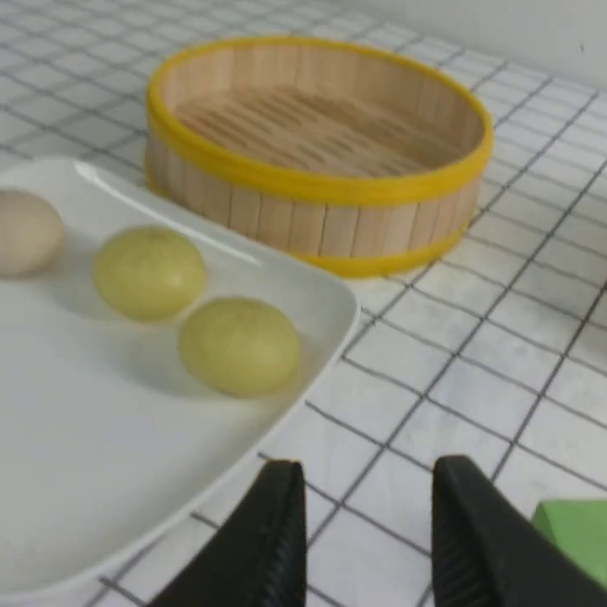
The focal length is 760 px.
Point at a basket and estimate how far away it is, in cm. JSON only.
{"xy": [322, 142], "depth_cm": 51.2}
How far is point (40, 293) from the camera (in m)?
0.394
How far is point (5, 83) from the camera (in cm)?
62.0
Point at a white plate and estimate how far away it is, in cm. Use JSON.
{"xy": [7, 437], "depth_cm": 31.9}
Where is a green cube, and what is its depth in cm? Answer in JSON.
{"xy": [588, 525], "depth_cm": 28.4}
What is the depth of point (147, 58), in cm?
67.9
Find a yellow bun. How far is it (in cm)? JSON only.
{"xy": [239, 344], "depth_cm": 32.9}
